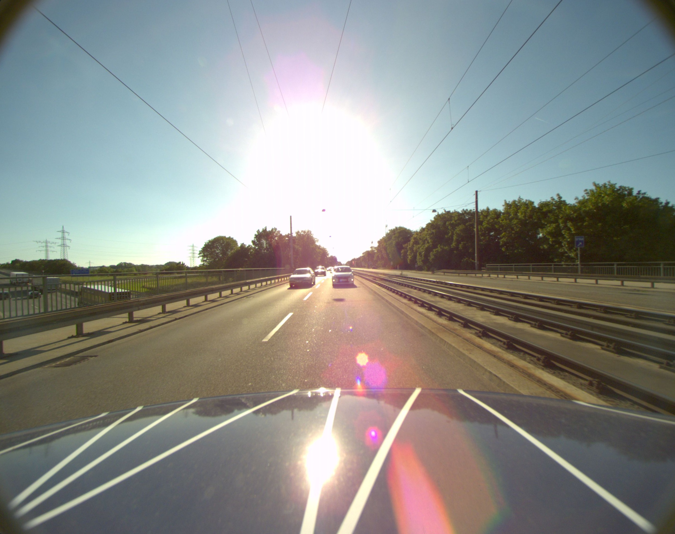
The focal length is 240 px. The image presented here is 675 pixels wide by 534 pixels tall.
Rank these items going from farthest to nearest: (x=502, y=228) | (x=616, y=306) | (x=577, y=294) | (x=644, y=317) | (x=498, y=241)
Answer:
(x=498, y=241)
(x=502, y=228)
(x=577, y=294)
(x=616, y=306)
(x=644, y=317)

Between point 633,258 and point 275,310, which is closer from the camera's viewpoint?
point 275,310

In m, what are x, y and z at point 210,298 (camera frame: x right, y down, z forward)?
(-6.85, 1.54, 12.63)

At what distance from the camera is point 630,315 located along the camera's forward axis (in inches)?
242

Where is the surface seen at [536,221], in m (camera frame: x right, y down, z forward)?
(22.62, -5.48, 27.11)

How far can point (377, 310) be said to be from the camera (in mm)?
8605

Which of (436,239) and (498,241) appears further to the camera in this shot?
(436,239)

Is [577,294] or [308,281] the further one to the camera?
[308,281]

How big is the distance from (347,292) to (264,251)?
1656 inches

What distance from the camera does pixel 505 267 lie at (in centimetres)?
3124

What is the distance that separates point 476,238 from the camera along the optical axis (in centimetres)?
3717

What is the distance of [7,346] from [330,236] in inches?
2139

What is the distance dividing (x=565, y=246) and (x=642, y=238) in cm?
475

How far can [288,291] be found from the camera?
15.8 meters

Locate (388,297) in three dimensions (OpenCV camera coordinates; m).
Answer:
(2.26, 1.27, 10.69)

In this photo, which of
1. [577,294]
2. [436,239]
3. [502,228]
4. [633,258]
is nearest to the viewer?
[577,294]

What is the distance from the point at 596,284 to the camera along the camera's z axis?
15.2 meters

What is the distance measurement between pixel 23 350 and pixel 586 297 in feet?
60.2

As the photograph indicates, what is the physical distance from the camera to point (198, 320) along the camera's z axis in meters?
8.08

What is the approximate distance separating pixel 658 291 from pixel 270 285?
23733mm

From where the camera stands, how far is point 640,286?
1377cm

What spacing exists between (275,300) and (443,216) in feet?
160

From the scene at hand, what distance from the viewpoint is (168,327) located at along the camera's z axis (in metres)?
7.14
